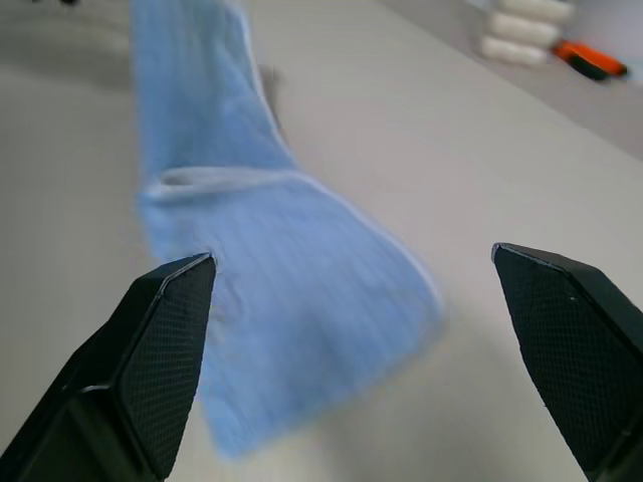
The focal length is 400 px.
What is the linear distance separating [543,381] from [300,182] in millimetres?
219

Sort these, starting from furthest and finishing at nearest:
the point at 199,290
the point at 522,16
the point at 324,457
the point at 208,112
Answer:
1. the point at 522,16
2. the point at 208,112
3. the point at 324,457
4. the point at 199,290

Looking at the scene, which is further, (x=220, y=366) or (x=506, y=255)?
(x=220, y=366)

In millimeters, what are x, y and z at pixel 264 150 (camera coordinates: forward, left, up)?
(296, 39, 67)

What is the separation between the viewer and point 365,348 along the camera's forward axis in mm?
193

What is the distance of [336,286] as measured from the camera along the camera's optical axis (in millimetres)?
219

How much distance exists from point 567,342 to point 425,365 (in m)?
0.133

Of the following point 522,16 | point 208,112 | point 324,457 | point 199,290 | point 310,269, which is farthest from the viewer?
point 522,16

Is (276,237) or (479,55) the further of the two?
(479,55)

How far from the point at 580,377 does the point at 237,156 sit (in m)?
0.256

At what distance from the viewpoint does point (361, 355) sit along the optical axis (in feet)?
0.625

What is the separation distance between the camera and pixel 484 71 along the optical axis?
49.1cm

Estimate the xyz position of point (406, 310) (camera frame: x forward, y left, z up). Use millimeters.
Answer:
(217, -49, -39)

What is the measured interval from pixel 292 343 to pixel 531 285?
5.07 inches

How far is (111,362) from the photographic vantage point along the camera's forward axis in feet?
0.193

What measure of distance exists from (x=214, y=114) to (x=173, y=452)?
284 mm

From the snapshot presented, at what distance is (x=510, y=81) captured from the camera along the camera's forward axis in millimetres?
479

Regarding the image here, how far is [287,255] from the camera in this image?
0.230 meters

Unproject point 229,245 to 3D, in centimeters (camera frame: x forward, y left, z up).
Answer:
(23.2, 5.1, -0.3)

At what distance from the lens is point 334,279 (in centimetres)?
22.2

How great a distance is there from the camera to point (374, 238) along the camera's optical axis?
255 mm

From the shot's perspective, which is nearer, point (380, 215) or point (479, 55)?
point (380, 215)

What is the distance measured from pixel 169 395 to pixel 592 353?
0.074m
